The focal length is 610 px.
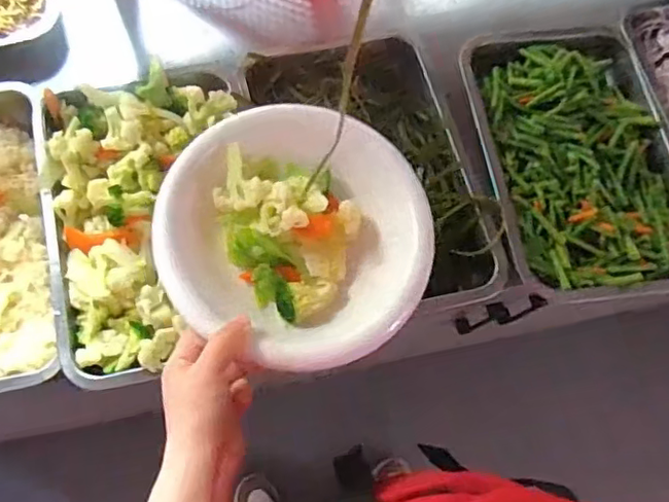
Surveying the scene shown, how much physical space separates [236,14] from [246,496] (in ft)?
2.921

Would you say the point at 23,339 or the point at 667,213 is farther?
the point at 667,213

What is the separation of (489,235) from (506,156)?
3.49 inches

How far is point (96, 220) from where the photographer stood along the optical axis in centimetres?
54.4

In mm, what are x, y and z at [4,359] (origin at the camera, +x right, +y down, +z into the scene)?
(-293, 97, 515)

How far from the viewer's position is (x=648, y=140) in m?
0.666

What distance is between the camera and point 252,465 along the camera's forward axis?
1.171m

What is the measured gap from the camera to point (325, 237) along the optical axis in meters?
0.491

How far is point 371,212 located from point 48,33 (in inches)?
16.07

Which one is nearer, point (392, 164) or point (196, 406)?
point (196, 406)

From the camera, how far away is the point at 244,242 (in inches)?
18.56

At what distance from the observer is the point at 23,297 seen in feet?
1.743

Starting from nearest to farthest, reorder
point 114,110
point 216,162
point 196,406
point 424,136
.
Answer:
point 196,406, point 216,162, point 114,110, point 424,136

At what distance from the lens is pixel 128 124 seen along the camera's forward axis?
1.798ft

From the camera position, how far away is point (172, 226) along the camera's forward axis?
1.519 ft

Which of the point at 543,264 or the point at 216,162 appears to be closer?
the point at 216,162

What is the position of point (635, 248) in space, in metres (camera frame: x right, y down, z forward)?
(0.278, -0.003, 0.619)

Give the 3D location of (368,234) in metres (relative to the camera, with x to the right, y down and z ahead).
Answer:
(0.027, -0.014, 0.512)

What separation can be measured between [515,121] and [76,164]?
43.9 cm

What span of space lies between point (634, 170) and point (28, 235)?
60.2cm

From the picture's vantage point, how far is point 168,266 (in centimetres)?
45.8

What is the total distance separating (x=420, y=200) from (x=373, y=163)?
0.049 meters

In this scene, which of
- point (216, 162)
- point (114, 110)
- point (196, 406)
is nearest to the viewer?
point (196, 406)
